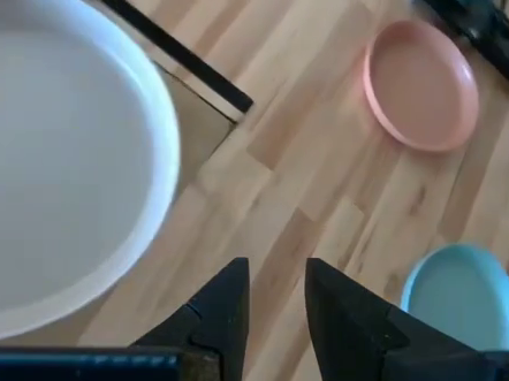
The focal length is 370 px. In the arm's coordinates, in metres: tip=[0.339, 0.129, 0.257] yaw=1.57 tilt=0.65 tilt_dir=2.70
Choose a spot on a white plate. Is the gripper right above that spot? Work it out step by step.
White plate: at (29, 132)
Spot straight below the gripper: (173, 292)
Gap right in the image ≈ -0.101 m
Gap up in the image ≈ 0.083 m
Image right, in the arm's axes = (cos(yaw), sin(yaw)) = (cos(1.57), sin(1.57)) = (0.001, 1.000)
Image up, in the arm's axes = (-sin(yaw), cos(yaw)) = (-1.000, 0.001)
Move = gap right × image right + gap up × image up = -0.101 × (0.001, 1.000) + 0.083 × (-1.000, 0.001) = (-0.083, -0.101) m
Goal = tip + move = (0.339, 0.129) + (-0.083, -0.101) = (0.256, 0.028) m
Length of the move = √((-0.083)² + (-0.101)²) = 0.131 m
Lined up (within 0.02 m)? 0.131 ≥ 0.02, so no
